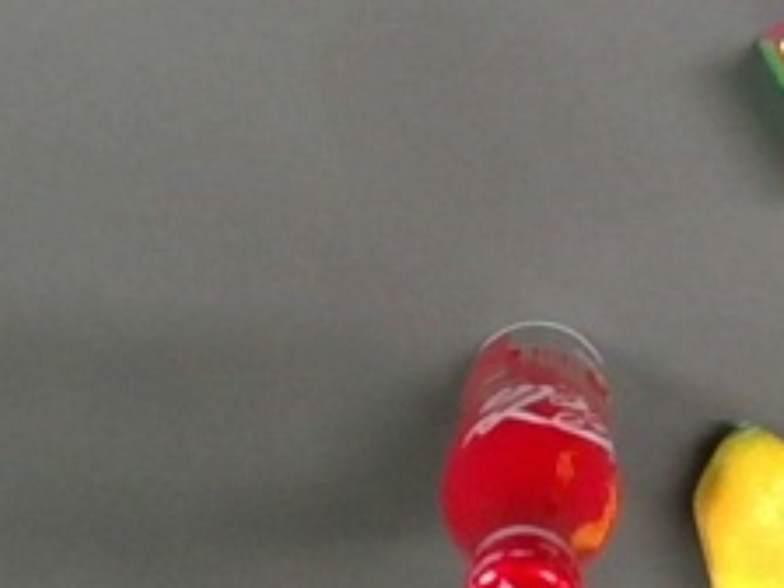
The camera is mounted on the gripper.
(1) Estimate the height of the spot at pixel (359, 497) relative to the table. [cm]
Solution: 0.0
